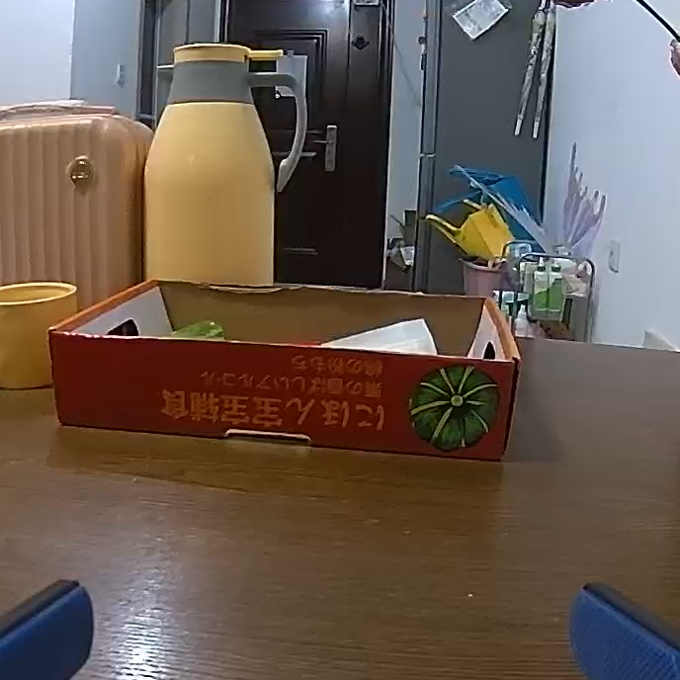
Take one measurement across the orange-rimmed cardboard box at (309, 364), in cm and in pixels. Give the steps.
Real size ≈ 32.4 cm
Endpoints: (49, 343), (516, 381)
Size in the image = √((516 − 49)² + (381 − 343)²) = 469 px
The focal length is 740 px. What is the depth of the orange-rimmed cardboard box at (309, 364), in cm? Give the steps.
Depth = focal length × real size / size in the image = 740 × 32.4 / 469 = 51.1 cm
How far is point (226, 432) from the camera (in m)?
0.505
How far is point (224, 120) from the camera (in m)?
0.694
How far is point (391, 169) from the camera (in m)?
4.618
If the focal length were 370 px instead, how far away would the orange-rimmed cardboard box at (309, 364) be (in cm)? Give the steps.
Depth = focal length × real size / size in the image = 370 × 32.4 / 469 = 25.6 cm
